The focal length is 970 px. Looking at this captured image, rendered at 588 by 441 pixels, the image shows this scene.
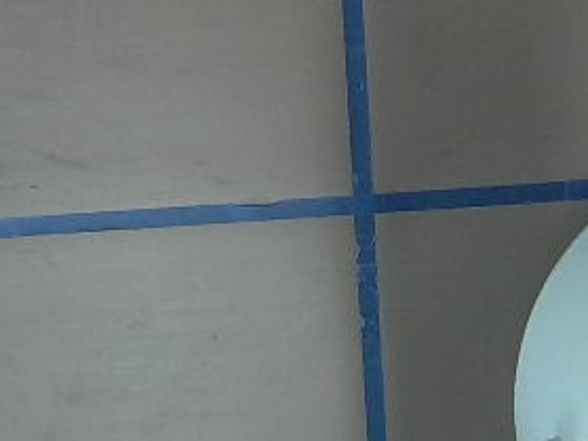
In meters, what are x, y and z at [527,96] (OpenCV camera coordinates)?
(0.112, -0.060, 0.470)

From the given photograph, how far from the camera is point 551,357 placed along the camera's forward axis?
1.388 ft

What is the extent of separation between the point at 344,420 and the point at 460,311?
82mm

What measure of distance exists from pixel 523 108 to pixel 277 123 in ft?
0.390

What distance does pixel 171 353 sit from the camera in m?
0.501

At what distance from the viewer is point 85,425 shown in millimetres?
510

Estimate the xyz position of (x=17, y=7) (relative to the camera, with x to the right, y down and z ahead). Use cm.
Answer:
(-13.4, -10.3, 46.3)

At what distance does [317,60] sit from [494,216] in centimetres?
11.6

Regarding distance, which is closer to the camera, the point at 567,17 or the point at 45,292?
the point at 567,17

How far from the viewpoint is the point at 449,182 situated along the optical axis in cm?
48.0

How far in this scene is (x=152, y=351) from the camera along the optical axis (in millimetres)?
501

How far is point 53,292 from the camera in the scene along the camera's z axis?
0.494 metres

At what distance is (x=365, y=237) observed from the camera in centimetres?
48.7

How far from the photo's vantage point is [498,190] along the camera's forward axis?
0.481 meters

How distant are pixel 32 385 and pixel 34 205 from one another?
0.312 feet

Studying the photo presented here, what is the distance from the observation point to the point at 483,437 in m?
0.509

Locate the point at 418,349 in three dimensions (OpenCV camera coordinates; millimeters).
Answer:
(63, 65, 499)

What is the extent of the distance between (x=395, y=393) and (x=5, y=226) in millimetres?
215

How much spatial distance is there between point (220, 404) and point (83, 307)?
0.086 meters
